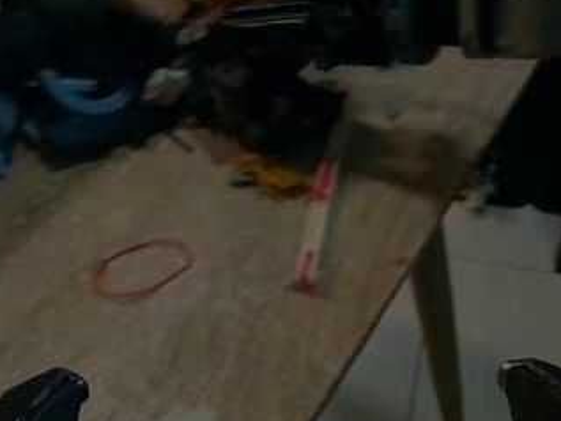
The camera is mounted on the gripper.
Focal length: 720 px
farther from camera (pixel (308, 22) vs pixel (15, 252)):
Pixel (308, 22)
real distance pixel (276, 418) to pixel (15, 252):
153 millimetres
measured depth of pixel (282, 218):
346 millimetres
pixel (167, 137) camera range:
405 millimetres
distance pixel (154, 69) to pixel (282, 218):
138 millimetres
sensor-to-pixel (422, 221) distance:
343 millimetres
